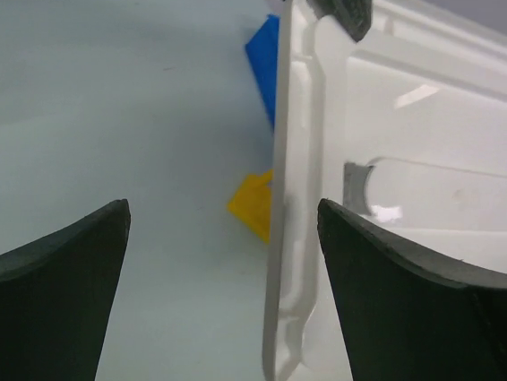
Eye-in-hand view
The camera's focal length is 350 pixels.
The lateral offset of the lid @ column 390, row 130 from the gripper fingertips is 4.0 in right.
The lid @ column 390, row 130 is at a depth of 8.2 in.
